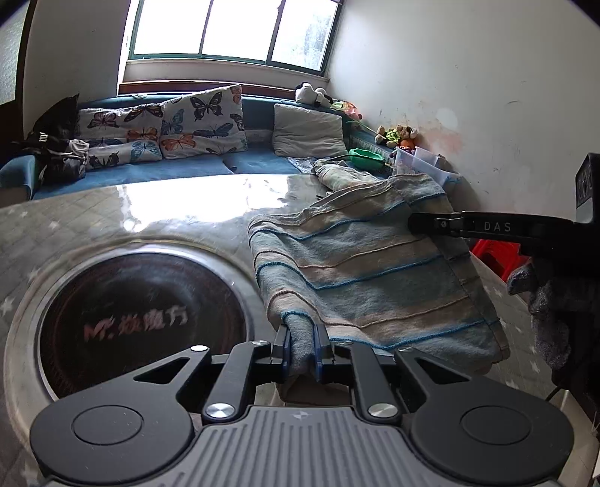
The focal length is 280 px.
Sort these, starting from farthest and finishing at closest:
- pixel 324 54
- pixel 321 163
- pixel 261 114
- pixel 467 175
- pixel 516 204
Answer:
pixel 324 54, pixel 261 114, pixel 467 175, pixel 516 204, pixel 321 163

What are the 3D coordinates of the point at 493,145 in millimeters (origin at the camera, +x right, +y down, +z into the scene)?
(1215, -744, 1345)

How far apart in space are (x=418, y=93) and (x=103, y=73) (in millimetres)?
2291

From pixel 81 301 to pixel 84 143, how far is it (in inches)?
57.27

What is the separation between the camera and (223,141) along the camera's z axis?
5.401 feet

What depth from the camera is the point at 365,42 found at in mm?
1997

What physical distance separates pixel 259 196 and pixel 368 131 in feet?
6.517

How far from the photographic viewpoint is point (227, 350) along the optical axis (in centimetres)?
23.7

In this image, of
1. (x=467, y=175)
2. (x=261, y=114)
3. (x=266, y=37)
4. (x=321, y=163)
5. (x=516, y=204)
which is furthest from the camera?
(x=266, y=37)

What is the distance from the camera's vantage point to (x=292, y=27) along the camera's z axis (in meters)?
2.093

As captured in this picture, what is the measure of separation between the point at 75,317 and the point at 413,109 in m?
2.310

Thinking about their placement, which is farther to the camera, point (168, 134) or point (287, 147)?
point (287, 147)

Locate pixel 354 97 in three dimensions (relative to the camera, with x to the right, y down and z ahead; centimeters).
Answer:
(49.8, -159.2, 230.8)

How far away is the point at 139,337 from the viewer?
22.1 cm

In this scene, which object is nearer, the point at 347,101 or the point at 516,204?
the point at 516,204

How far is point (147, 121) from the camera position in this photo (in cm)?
135.3

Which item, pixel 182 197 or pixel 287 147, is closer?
pixel 182 197

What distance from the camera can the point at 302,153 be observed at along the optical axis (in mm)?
1863

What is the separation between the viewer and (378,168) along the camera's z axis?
6.115ft

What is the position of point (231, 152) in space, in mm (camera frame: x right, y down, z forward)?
(-463, -725, 1689)

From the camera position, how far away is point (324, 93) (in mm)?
2071

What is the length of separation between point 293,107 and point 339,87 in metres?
0.992

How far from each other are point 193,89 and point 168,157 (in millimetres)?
859
